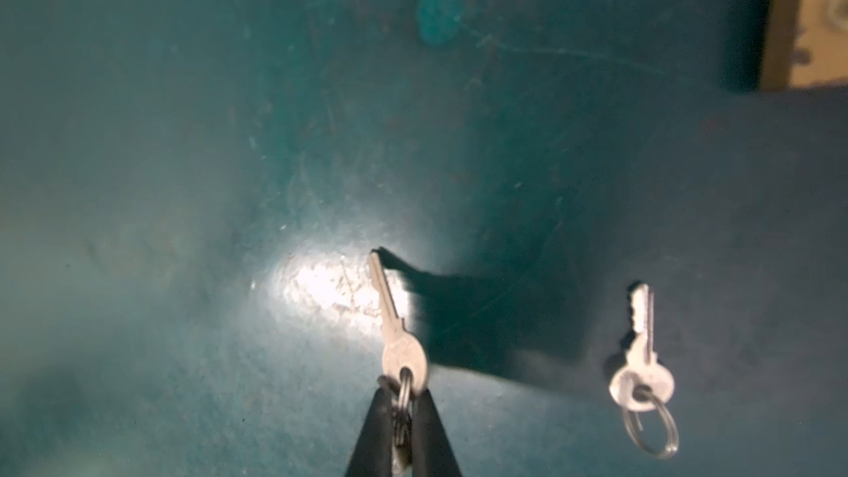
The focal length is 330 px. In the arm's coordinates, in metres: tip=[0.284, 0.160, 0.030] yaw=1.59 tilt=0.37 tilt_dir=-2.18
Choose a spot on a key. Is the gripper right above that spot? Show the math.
Key: at (404, 353)
Spot straight below the gripper: (400, 406)
Offset right in the picture ≈ 0.001 m
Offset up in the picture ≈ 0.015 m
Picture right, in the arm's axes = (cos(yaw), sin(yaw)) = (cos(1.59), sin(1.59)) = (-0.019, 1.000)
Picture up, in the arm's axes = (-sin(yaw), cos(yaw)) = (-1.000, -0.019)
Move = offset right * picture right + offset up * picture up = 0.001 * (-0.019, 1.000) + 0.015 * (-1.000, -0.019) = (-0.015, 0.001) m
Goal = tip + move = (0.284, 0.160) + (-0.015, 0.001) = (0.269, 0.161) m
Distance to move = sqrt((-0.015)^2 + 0.001^2) = 0.015 m
Lined up (within 0.02 m)? 0.015 < 0.02, so yes
